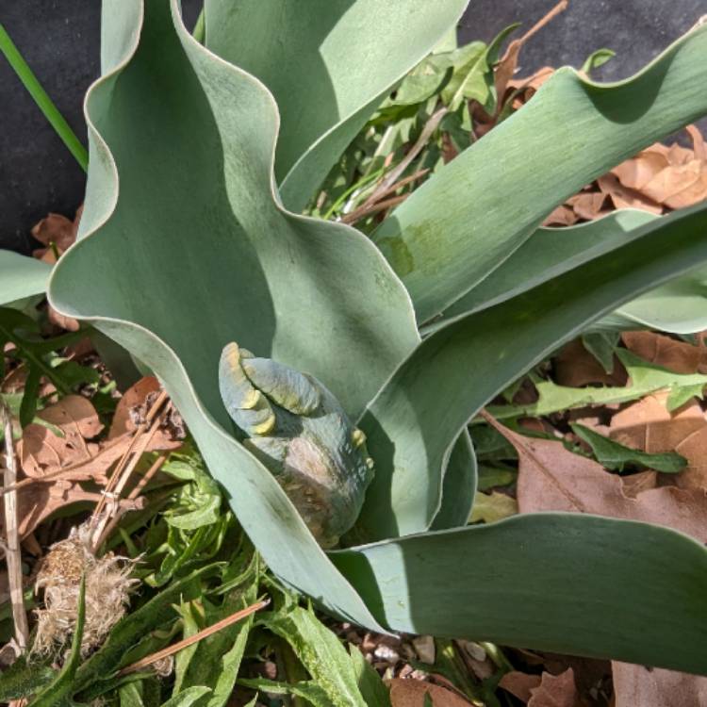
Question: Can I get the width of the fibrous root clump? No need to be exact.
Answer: 4 centimeters

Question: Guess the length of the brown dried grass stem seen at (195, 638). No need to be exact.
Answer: 6 centimeters

